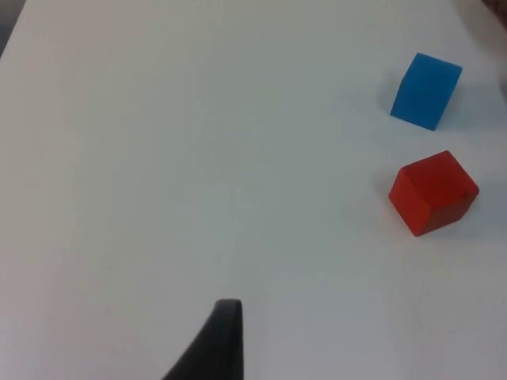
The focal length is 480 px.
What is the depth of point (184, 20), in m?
0.62
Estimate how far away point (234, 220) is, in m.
0.46
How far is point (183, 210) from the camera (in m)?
0.46
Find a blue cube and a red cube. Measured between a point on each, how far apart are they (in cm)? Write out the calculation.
Blue cube: pixel (426, 89), depth ~ 48.3 cm
Red cube: pixel (432, 192), depth ~ 41.1 cm
Offset in the image plane ~ 10.4 cm
Depth offset = 48.3 - 41.1 = 7.2 cm
Straight-line distance = sqrt(offset in the image plane**2 + depth offset**2) = sqrt(10.4**2 + 7.2**2) = 12.6 cm
